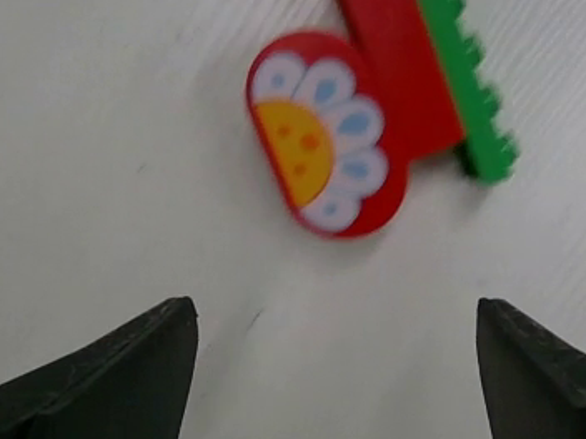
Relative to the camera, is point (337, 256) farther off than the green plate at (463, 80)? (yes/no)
yes
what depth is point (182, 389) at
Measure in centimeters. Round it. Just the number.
14
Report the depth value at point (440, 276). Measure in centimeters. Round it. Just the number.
23
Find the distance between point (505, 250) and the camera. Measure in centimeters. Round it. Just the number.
23
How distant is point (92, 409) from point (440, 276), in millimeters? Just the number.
155
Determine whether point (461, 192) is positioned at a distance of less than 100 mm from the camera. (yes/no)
no
